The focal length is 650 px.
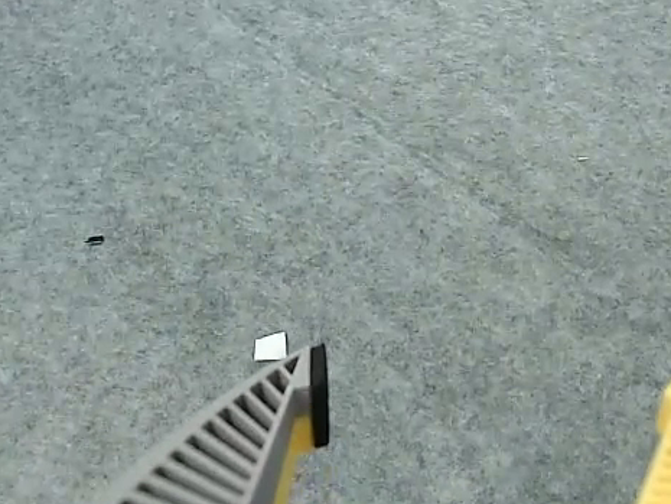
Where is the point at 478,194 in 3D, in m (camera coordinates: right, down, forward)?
(0.072, -0.029, 0.328)

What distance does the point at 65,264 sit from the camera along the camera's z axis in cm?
32.3

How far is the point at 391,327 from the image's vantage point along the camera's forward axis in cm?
30.0

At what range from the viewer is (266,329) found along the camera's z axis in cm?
30.3

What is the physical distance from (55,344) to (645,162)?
30.0 cm

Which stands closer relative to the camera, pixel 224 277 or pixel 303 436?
pixel 303 436

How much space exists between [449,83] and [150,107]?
16.3cm

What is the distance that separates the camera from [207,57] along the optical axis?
377 mm

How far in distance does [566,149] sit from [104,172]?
0.784ft

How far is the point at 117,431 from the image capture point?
286 millimetres

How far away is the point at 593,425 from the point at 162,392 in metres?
0.188

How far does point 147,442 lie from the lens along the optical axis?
0.930 ft

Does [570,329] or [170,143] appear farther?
[170,143]

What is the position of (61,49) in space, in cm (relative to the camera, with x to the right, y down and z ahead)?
(-15.7, -11.6, 38.5)

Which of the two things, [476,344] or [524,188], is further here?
[524,188]

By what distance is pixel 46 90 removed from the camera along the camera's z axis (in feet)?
1.221

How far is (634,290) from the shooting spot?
0.301 meters

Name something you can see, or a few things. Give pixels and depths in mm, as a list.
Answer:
- small white scrap [270,347]: 299 mm
